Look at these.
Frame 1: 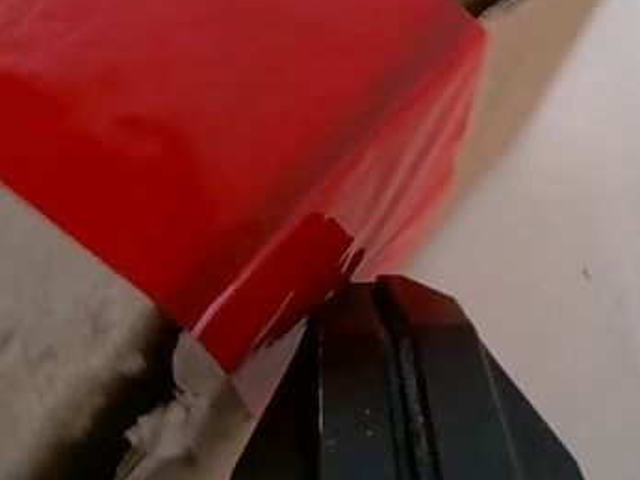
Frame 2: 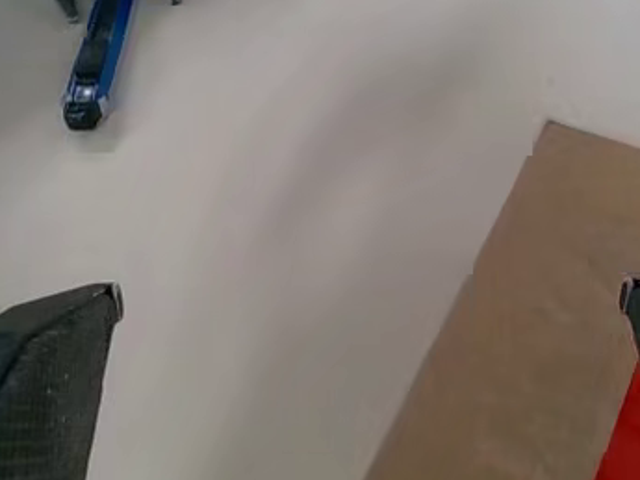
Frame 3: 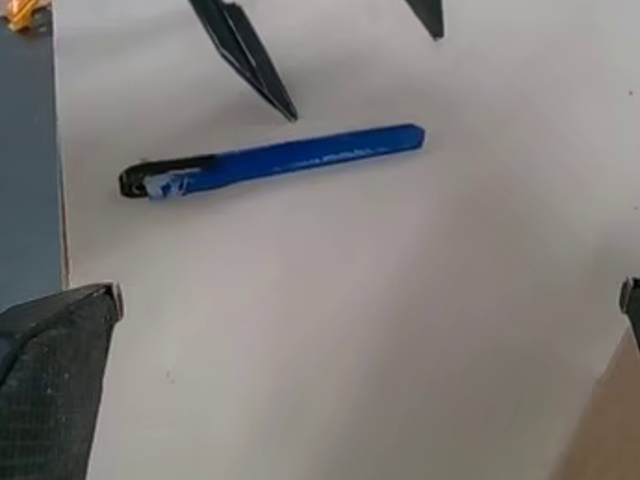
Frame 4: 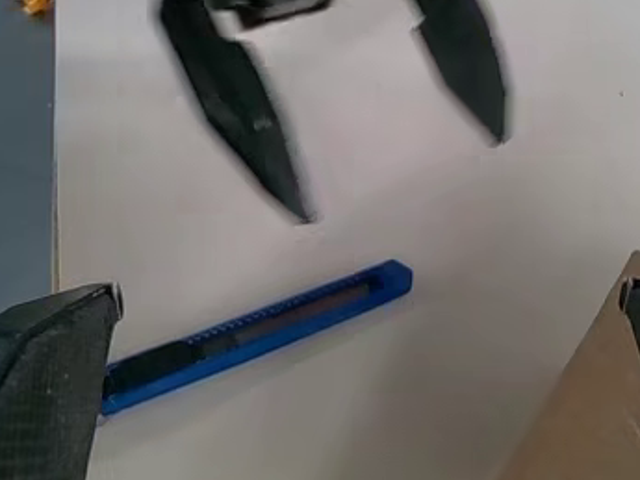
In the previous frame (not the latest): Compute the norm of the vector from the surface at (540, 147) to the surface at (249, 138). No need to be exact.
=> I'd say 0.12 m.
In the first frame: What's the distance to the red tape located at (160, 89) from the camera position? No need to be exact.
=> Looks like 0.08 m.
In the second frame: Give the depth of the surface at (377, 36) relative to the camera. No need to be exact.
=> Roughly 0.28 m.
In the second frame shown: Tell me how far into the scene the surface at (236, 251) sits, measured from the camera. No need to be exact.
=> Close to 0.24 m.
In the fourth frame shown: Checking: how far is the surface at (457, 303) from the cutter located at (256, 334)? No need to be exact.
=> Around 0.07 m.
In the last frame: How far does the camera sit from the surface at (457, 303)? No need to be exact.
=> 0.25 m.
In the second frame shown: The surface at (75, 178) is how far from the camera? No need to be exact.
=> 0.26 m, roughly.
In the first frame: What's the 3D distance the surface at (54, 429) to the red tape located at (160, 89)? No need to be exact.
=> 0.03 m
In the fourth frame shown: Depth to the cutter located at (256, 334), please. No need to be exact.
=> Maybe 0.24 m.
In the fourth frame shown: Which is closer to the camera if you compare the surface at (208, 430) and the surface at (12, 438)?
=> The nearer one is the surface at (12, 438).
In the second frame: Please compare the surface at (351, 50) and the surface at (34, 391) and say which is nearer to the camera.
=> I'd say the surface at (34, 391).
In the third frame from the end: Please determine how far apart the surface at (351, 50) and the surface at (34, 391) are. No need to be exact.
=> It's about 0.23 m.
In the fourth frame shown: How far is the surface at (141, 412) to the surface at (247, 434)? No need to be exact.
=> Somewhere around 0.03 m.
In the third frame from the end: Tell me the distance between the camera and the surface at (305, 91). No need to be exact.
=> Looks like 0.27 m.
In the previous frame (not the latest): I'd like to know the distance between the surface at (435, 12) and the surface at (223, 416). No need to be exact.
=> Estimated: 0.18 m.
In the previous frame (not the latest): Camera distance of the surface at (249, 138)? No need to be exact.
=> It's about 0.30 m away.
